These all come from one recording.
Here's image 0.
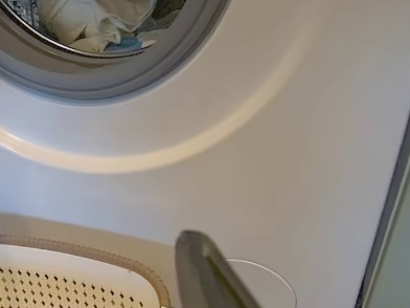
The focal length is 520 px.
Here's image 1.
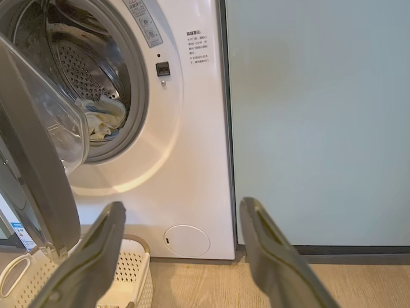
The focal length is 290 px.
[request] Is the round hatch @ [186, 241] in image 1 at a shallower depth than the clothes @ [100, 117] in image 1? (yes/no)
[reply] No.
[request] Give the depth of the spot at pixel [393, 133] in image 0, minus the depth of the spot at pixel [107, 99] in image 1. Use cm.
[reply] -10.7cm.
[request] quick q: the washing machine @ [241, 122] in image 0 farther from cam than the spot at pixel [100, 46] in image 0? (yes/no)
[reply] No.
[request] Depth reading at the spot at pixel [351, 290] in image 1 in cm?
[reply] 63.2cm.
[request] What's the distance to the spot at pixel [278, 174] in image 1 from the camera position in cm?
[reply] 56.0cm.
